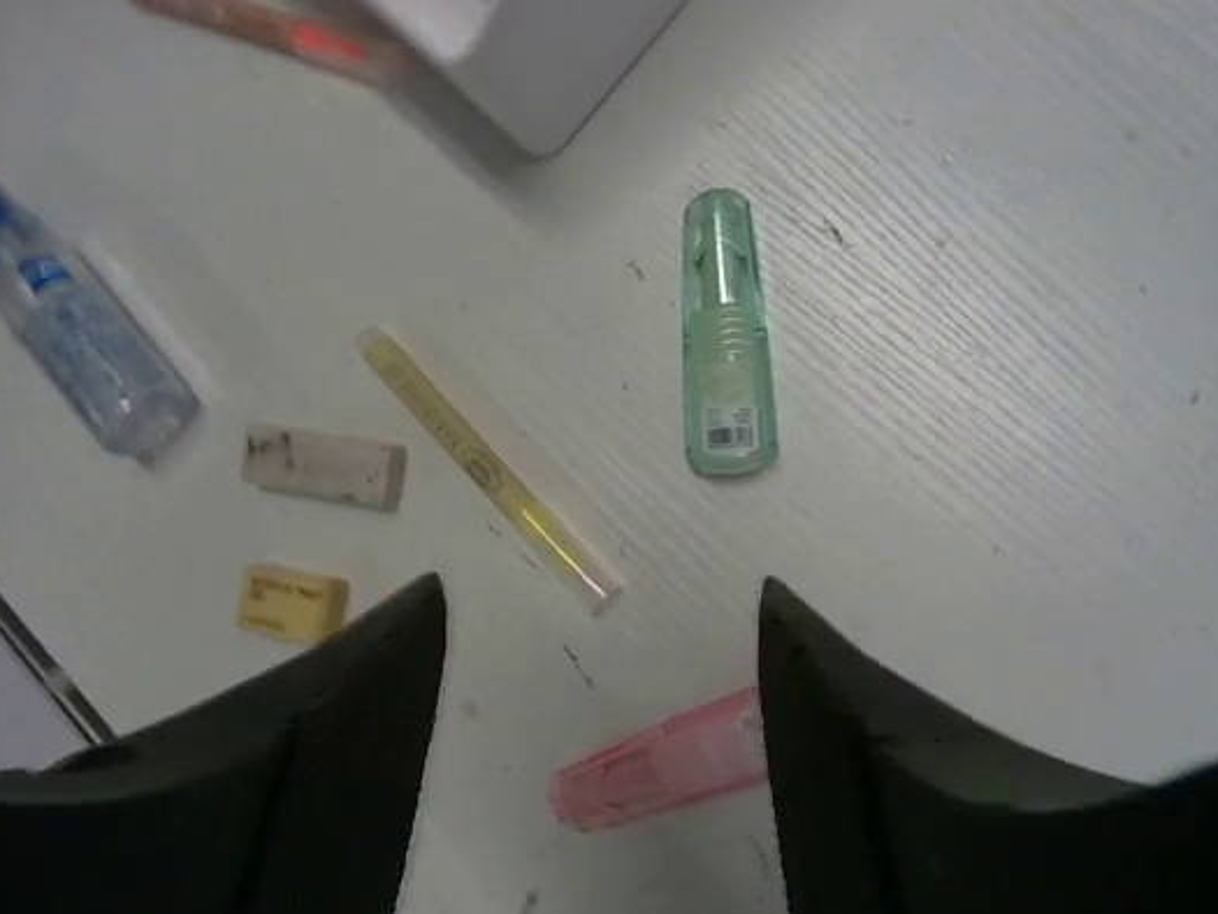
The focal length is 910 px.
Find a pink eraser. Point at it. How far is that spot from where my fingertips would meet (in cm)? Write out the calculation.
Where the fingertips would meet: at (600, 597), depth ≈ 14.9 cm
Pink eraser: at (708, 750), depth ≈ 26.7 cm
Ahead = object depth - fingertip depth = 26.7 - 14.9 = 11.8 cm
Right of the fingertips ≈ 2.7 cm
Down from the fingertips ≈ 5.8 cm
Total distance = √(ahead² + right² + down²) = √(11.8² + 2.7² + 5.8²) = 13.4 cm
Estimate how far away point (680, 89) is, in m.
0.284
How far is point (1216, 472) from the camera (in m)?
0.248
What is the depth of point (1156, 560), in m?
0.251
